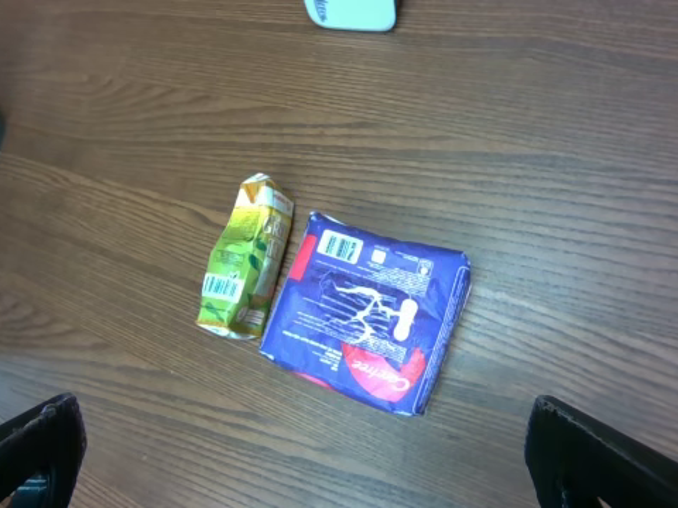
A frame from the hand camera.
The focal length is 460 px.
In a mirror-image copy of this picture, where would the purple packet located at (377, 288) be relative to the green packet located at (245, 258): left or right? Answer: left
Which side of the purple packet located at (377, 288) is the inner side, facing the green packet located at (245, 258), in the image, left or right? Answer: left
